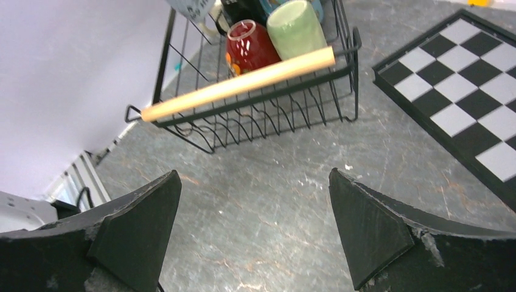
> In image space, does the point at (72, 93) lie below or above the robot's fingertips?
above
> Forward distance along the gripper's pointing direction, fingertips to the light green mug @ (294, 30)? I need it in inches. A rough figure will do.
13 in
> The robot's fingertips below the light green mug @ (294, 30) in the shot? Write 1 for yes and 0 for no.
1
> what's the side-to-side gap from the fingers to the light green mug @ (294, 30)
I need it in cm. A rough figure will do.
6 cm to the right
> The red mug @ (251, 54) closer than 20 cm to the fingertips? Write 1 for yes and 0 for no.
0
